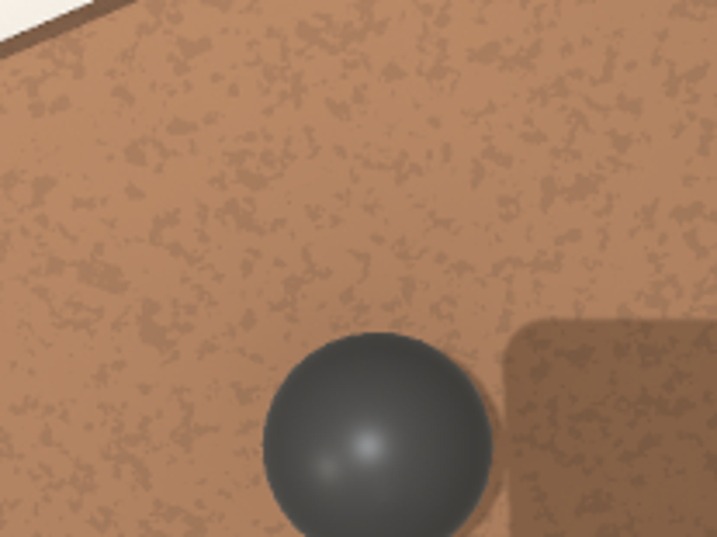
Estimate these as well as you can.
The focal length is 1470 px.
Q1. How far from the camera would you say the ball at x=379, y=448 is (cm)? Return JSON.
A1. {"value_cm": 25.2}

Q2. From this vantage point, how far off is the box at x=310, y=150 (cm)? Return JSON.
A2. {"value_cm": 27.3}

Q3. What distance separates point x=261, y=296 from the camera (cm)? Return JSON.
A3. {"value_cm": 28.3}

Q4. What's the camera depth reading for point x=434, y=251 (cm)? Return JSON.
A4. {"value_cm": 28.3}

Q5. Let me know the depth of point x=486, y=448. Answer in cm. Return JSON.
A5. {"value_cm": 26.4}

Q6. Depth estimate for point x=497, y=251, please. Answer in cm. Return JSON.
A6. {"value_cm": 28.4}

